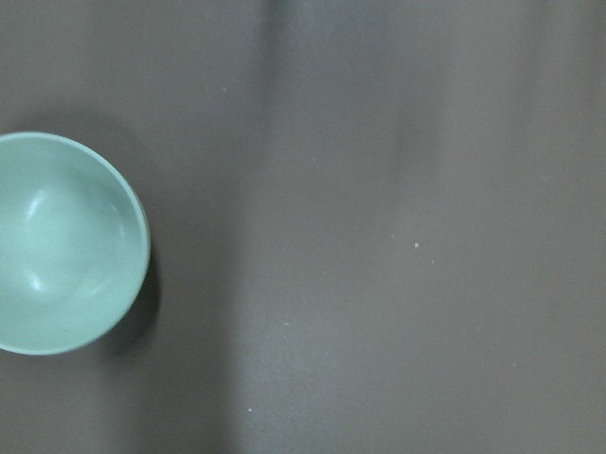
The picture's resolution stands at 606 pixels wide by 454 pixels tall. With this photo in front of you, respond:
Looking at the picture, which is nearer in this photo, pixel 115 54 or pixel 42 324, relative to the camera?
pixel 42 324

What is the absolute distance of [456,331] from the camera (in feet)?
1.104

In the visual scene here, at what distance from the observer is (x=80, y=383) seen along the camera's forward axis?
1.070 feet

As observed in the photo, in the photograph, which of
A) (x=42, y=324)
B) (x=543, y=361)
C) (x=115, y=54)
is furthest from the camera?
(x=543, y=361)

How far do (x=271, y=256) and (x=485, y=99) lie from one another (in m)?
0.199

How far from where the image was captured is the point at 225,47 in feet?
1.046

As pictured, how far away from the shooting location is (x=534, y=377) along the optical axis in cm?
34.1

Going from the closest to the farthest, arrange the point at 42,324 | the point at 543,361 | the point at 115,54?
1. the point at 42,324
2. the point at 115,54
3. the point at 543,361

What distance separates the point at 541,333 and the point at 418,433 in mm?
123

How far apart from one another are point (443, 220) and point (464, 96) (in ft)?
0.308

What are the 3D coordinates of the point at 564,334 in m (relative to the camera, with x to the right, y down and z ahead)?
(0.203, 0.085, 0.340)

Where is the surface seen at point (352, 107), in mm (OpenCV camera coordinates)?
(36, -88, 325)

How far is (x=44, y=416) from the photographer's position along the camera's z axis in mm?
326

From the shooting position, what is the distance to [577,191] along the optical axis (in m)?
0.335

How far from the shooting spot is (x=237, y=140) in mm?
322

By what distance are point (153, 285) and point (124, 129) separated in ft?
0.382

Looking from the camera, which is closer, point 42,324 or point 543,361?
point 42,324

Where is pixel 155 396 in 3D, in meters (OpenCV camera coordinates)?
(-0.112, 0.129, 0.329)

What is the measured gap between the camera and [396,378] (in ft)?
1.103

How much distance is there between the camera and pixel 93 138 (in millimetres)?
318

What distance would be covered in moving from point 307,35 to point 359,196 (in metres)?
0.124

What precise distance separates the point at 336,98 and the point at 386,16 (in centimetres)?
7.1
